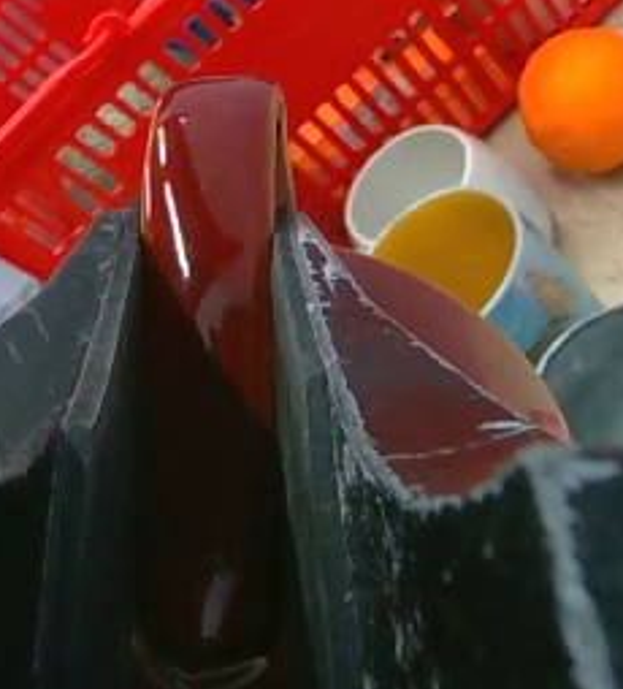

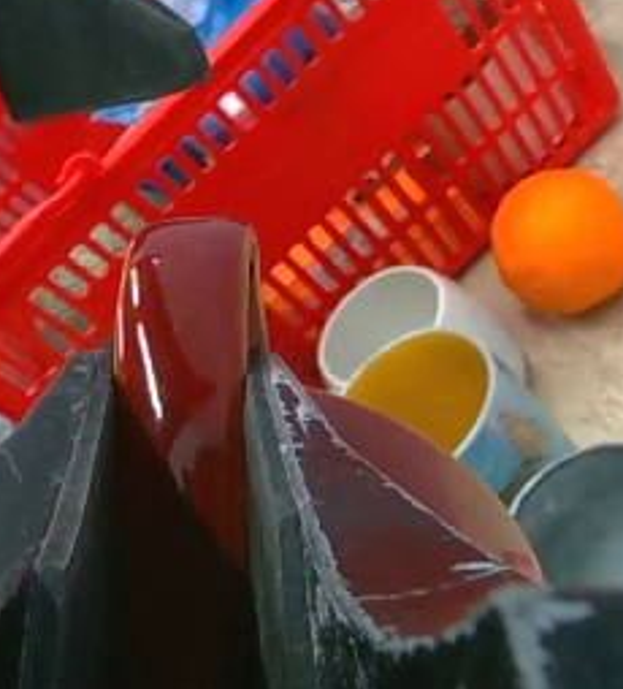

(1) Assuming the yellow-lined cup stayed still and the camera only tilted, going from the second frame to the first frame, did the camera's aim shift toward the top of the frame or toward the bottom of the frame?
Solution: toward the bottom of the frame
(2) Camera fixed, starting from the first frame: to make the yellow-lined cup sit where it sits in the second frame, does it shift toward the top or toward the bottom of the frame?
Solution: toward the bottom
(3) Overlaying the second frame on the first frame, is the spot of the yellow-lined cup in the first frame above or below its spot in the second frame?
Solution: above
